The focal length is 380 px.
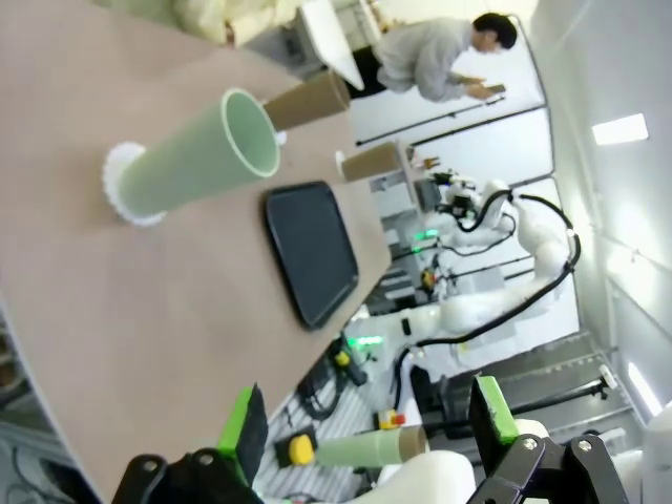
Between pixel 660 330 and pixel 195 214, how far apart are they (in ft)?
12.046

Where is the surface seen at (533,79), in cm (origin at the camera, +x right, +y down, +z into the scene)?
(204.7, -186.3, 330.5)

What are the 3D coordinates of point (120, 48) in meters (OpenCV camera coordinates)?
(-0.277, -0.269, 0.382)

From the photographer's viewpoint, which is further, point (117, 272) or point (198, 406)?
point (198, 406)

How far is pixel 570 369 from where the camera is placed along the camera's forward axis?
373.1 cm

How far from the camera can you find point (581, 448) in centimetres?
7.8

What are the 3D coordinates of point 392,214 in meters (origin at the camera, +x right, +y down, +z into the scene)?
(0.494, -0.392, 3.374)

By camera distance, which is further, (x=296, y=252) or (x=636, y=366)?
(x=636, y=366)

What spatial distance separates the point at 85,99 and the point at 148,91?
110mm

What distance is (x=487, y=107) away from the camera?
3.520 meters

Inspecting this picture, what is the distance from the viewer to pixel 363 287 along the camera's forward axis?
98.0cm

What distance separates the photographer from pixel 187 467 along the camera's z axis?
3.42 inches

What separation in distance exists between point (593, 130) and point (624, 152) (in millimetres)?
600

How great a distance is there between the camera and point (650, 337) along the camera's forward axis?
2.685 m

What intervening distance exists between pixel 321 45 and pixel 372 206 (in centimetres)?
62.3

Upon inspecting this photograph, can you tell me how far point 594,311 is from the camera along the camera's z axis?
4.099m

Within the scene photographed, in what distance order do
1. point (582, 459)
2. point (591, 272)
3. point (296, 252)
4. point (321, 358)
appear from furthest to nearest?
point (591, 272)
point (321, 358)
point (296, 252)
point (582, 459)

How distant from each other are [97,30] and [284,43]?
3055mm

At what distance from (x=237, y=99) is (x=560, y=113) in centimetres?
442.8

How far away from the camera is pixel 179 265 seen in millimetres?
424

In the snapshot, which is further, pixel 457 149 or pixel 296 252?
pixel 457 149

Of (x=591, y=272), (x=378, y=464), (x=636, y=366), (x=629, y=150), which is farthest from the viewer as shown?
(x=591, y=272)

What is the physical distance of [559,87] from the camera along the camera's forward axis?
3451 millimetres
